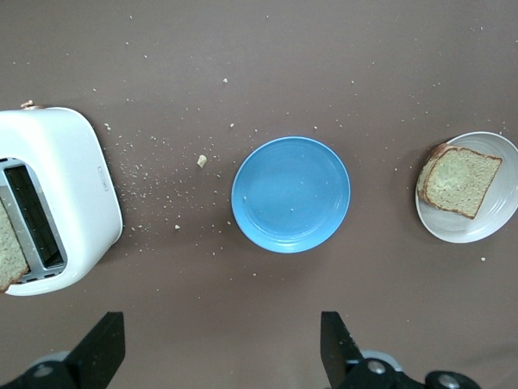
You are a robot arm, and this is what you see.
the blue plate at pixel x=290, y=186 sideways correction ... 3 in right
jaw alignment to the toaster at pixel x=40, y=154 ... 9 in left / 3 in up
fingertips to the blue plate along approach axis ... 16 in
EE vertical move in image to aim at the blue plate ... up
